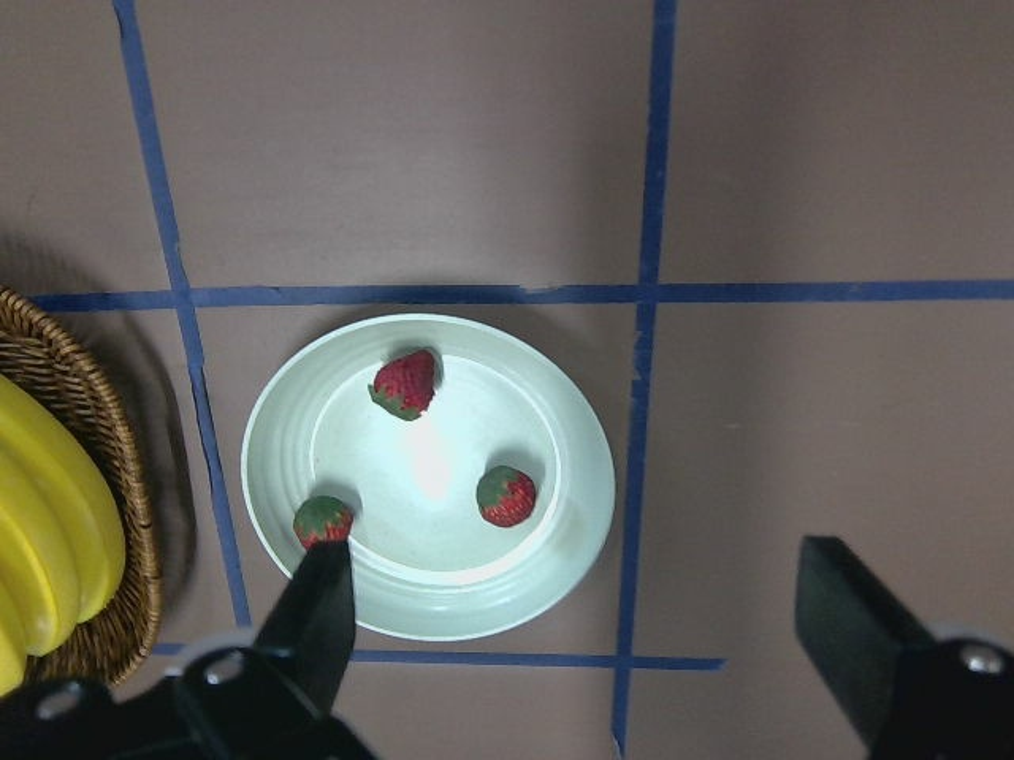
Query: Is the breadth of the strawberry at pixel x=504, y=491 smaller than 1.8 centimetres? (Y/N)
Result: N
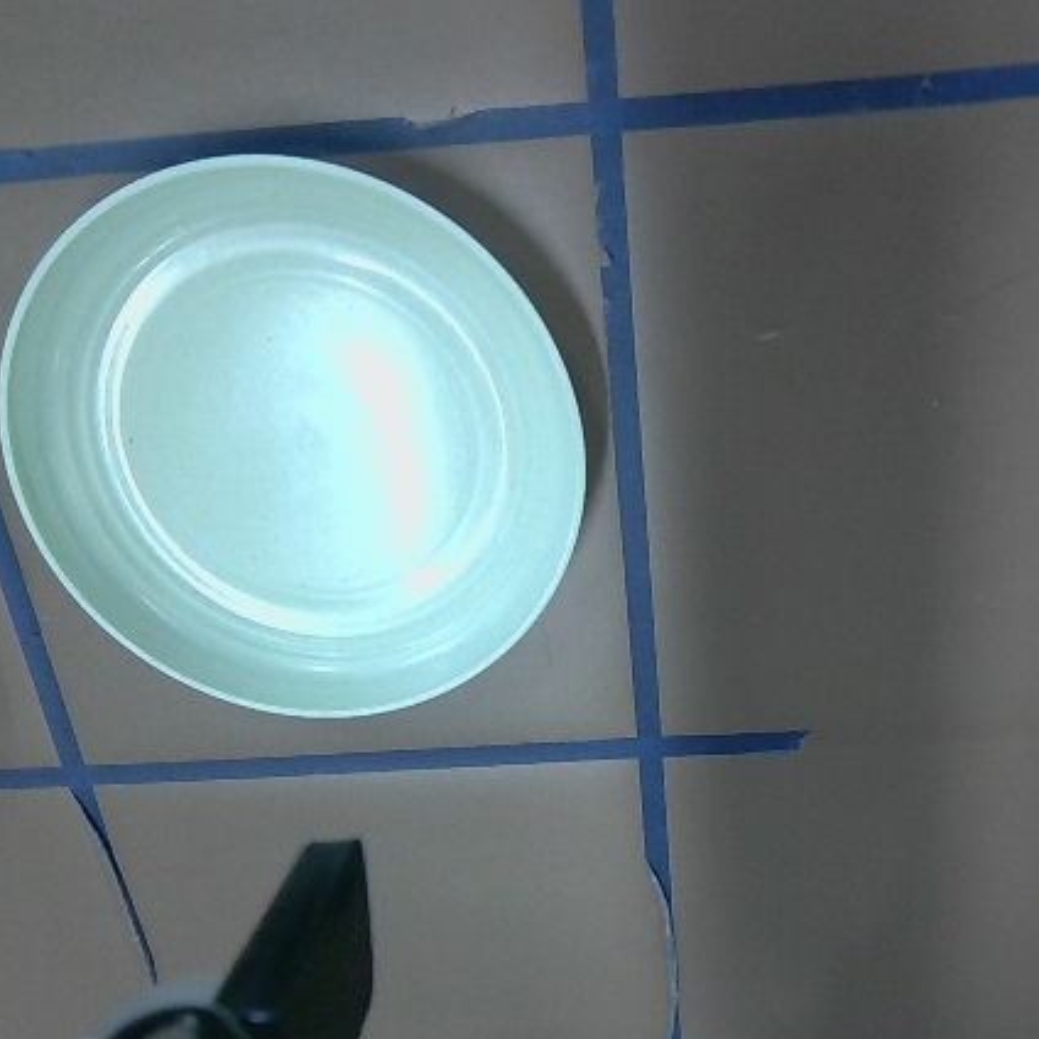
Query: Is the breadth of the plate smaller than 40 centimetres? (Y/N)
Result: Y
